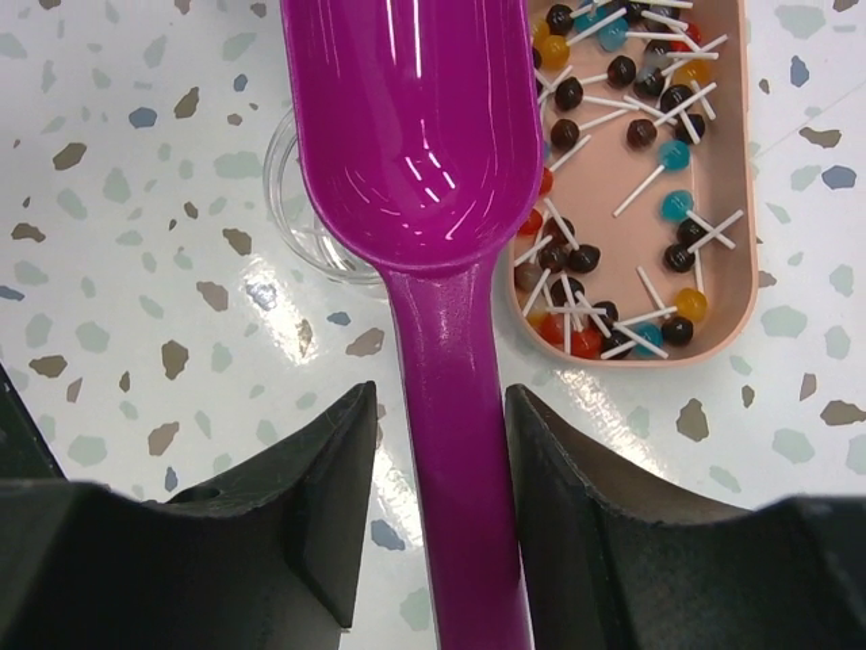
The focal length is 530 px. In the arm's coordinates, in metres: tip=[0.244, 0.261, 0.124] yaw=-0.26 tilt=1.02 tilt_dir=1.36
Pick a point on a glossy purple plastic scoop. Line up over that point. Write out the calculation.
Glossy purple plastic scoop: at (420, 134)
Going straight down, the gripper lands at: (438, 397)
Error right in the picture ≈ -0.004 m
Error up in the picture ≈ 0.068 m
Picture right, in the arm's axes = (cos(yaw), sin(yaw)) = (cos(-0.26), sin(-0.26)) = (0.966, -0.257)
Picture up, in the arm's axes = (-sin(yaw), cos(yaw)) = (0.257, 0.966)
Move = error right · picture right + error up · picture up = -0.004 · (0.966, -0.257) + 0.068 · (0.257, 0.966) = (0.014, 0.067) m
Target = tip + move = (0.244, 0.261) + (0.014, 0.067) = (0.258, 0.328) m
Length of the move = √(0.014² + 0.067²) = 0.068 m
Already lined up (within 0.02 m)? 0.068 ≥ 0.02, so no
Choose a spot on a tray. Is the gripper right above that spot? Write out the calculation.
Tray: at (602, 175)
Going straight down, the gripper lands at: (438, 397)
Error right in the picture ≈ 0.071 m
Error up in the picture ≈ 0.110 m
Picture right, in the arm's axes = (cos(yaw), sin(yaw)) = (cos(-0.26), sin(-0.26)) = (0.966, -0.257)
Picture up, in the arm's axes = (-sin(yaw), cos(yaw)) = (0.257, 0.966)
Move = error right · picture right + error up · picture up = 0.071 · (0.966, -0.257) + 0.110 · (0.257, 0.966) = (0.097, 0.088) m
Target = tip + move = (0.244, 0.261) + (0.097, 0.088) = (0.341, 0.349) m
Length of the move = √(0.097² + 0.088²) = 0.131 m
Lined up (within 0.02 m)? 0.131 ≥ 0.02, so no
